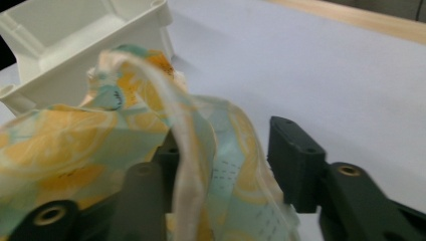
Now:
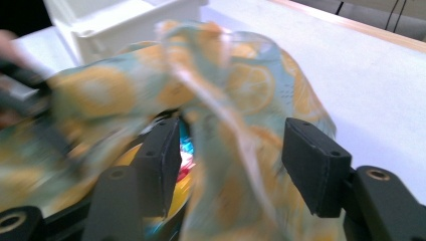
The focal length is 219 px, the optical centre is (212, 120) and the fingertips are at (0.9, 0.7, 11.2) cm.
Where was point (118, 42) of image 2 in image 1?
[53, 94]
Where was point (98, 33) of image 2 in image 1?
[18, 89]
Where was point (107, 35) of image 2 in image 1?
[33, 89]
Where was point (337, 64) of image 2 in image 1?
[353, 91]
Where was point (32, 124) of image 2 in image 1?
out of view
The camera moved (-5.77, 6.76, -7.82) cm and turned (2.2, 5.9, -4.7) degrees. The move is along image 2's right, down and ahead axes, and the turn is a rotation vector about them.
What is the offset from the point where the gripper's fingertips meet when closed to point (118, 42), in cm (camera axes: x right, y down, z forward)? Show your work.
Match in image 1: (53, 94)
Lens distortion: small
Corrected for the turn = (53, 94) rotated by (-2.2, -5.9, 4.7) degrees = (19, 86)
Parallax in x = 19 − 118 = -99 px
Pixels from centre = 19 − 212 = -193 px
Depth = (focal length × move right − pixels from centre × move ahead) ÷ parallax = (219 × (-5.77) − (-193) × (-7.82)) ÷ (-99) = (-1263.63 − 1509.26) ÷ (-99) = -2772.89 ÷ (-99) = 28.0 cm
Right of the camera ≈ -12.2 cm
Down from the camera ≈ -10.0 cm
Offset = (right, down, depth) − fingertips = (-12.2, -10.0, 28.0) − (0.9, 0.7, 11.2) = (-13.1, -10.7, 16.8) cm
Between the fingers? no
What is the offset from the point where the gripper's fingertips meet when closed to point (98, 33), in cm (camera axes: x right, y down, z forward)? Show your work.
Match in image 1: (18, 89)
Lens distortion: small
Corrected for the turn = (18, 89) rotated by (-2.2, -5.9, 4.7) degrees = (-22, 76)
Parallax in x = -22 − 98 = -120 px
Pixels from centre = -22 − 212 = -234 px
Depth = (focal length × move right − pixels from centre × move ahead) ÷ parallax = (219 × (-5.77) − (-234) × (-7.82)) ÷ (-120) = (-1263.63 − 1829.88) ÷ (-120) = -3093.51 ÷ (-120) = 25.8 cm
Right of the camera = (x − centre x) × depth ÷ focal length = (98 − 212) × 25.8 ÷ 219 = -13.4 cm
Down from the camera = (y − centre y) × depth ÷ focal length = (33 − 120) × 25.8 ÷ 219 = -10.2 cm
Offset = (right, down, depth) − fingertips = (-13.4, -10.2, 25.8) − (0.9, 0.7, 11.2) = (-14.3, -10.9, 14.6) cm
Between the fingers? no
